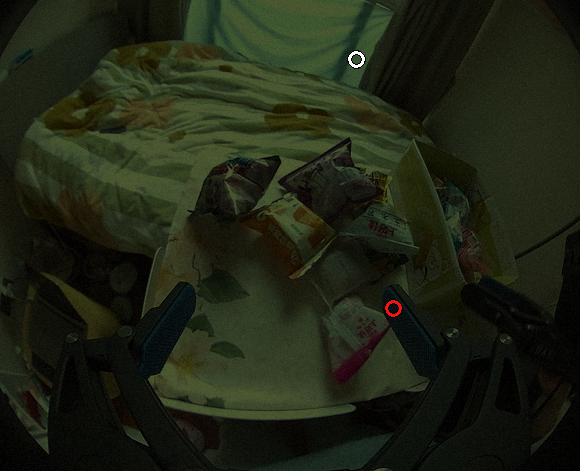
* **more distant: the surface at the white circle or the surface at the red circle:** The surface at the white circle
